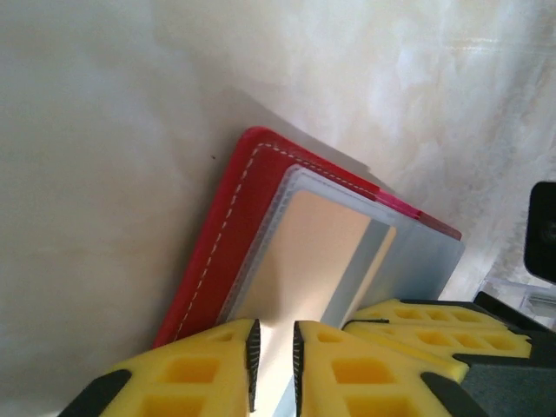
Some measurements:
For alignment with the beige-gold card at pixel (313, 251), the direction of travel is right.
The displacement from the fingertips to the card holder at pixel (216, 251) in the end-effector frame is 1.4 cm left, 2.8 cm up and 0.1 cm back.
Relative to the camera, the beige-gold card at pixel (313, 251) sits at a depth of 10.1 cm.
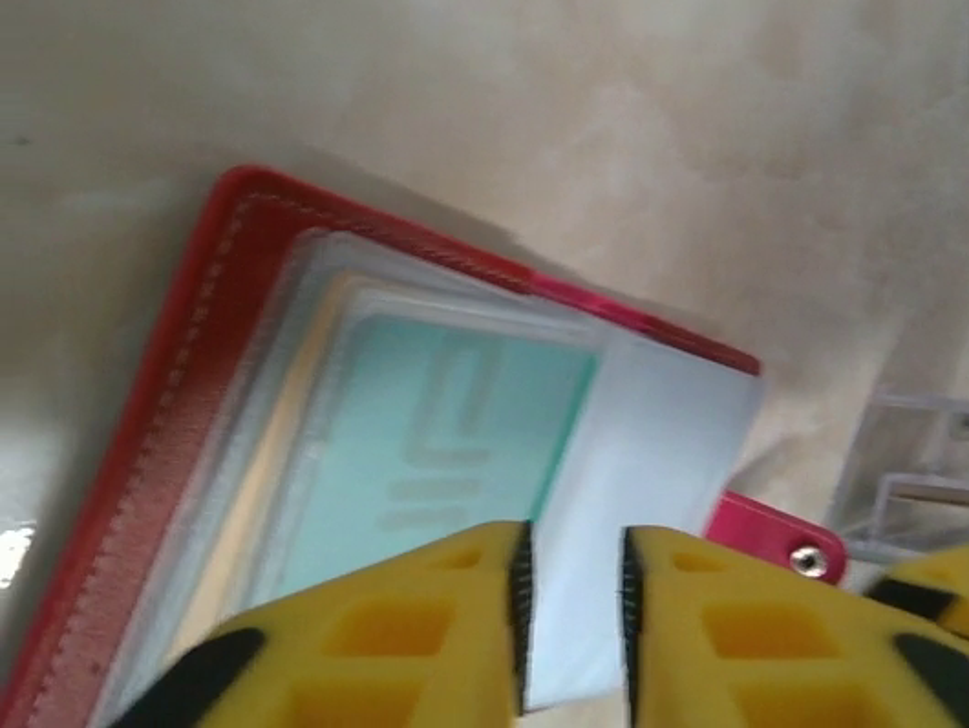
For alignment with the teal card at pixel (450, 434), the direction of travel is left.
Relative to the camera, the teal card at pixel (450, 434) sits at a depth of 12.6 cm.
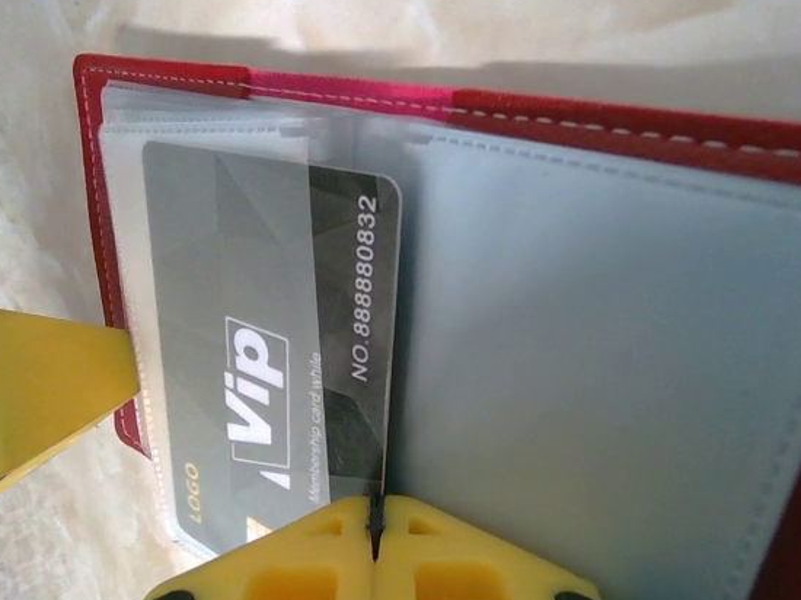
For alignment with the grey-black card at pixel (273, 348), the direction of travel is left.
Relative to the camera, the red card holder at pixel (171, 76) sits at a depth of 11.5 cm.
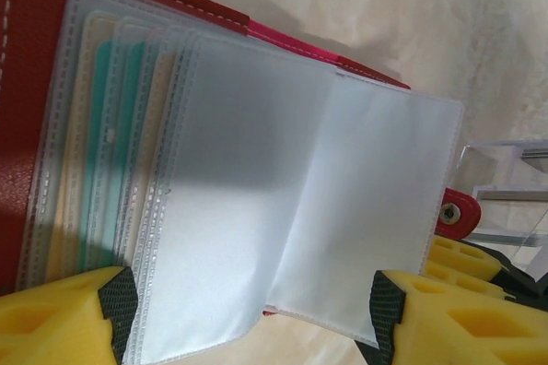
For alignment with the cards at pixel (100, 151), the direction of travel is left.
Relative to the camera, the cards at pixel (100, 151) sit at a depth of 8.1 cm.
